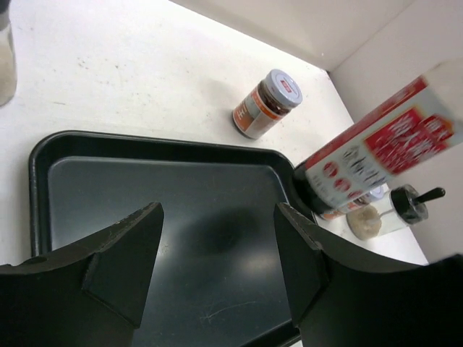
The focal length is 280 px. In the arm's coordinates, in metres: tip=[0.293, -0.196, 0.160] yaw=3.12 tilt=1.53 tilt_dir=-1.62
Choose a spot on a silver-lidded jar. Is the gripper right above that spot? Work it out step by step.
Silver-lidded jar: at (267, 103)
Spot straight below the gripper: (124, 278)
Offset right in the image ≈ 0.122 m
Offset up in the image ≈ 0.242 m
Image right, in the arm's axes = (cos(yaw), sin(yaw)) = (cos(3.12), sin(3.12)) = (-1.000, 0.022)
Image up, in the arm's axes = (-sin(yaw), cos(yaw)) = (-0.022, -1.000)
Move = offset right × image right + offset up × image up = 0.122 × (-1.000, 0.022) + 0.242 × (-0.022, -1.000) = (-0.127, -0.239) m
New position = tip + move = (0.293, -0.196) + (-0.127, -0.239) = (0.166, -0.435) m
Length of the move = √((-0.127)² + (-0.239)²) = 0.271 m
Lined up (within 0.02 m)? 0.271 ≥ 0.02, so no
